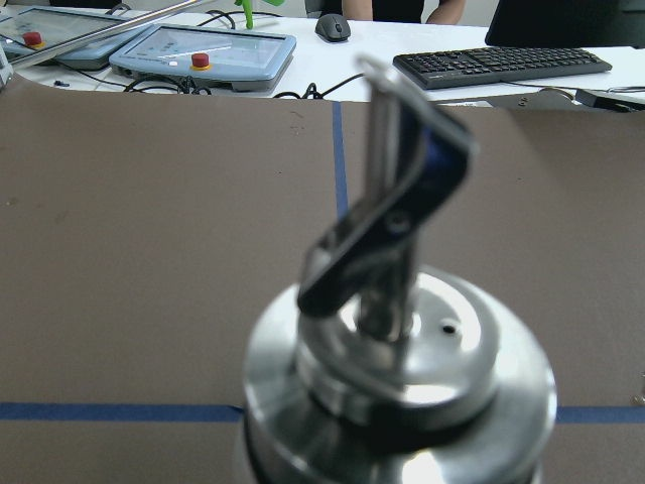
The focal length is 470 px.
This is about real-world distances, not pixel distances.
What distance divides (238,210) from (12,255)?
0.547 ft

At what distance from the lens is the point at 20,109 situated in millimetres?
501

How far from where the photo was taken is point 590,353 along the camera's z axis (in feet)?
0.98

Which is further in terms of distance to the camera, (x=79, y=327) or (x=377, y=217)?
(x=79, y=327)

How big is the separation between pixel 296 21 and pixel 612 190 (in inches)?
34.97

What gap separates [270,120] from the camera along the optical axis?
0.52 m

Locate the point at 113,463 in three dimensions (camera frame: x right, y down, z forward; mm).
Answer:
(-104, 111, 231)

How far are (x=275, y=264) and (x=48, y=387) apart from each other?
15.9 cm

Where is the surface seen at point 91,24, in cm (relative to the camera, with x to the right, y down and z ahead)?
(-46.8, -43.5, 93.5)

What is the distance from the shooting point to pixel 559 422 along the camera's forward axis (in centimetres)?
26.1

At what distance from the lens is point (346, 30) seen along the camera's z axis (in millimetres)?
1031

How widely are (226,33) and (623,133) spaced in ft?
2.41

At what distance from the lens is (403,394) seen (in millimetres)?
144

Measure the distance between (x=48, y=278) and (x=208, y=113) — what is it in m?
0.27

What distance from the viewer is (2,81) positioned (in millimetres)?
509

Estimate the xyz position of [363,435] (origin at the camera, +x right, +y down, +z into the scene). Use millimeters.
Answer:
(13, 62, 147)

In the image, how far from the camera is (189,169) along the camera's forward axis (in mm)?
432

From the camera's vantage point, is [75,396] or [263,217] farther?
[263,217]

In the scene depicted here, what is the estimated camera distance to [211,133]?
0.49 metres

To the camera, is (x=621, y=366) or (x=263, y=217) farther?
(x=263, y=217)

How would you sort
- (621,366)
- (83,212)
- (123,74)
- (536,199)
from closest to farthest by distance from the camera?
(621,366) → (83,212) → (536,199) → (123,74)

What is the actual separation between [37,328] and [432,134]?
0.28m

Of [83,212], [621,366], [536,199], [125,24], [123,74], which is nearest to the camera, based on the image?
[621,366]
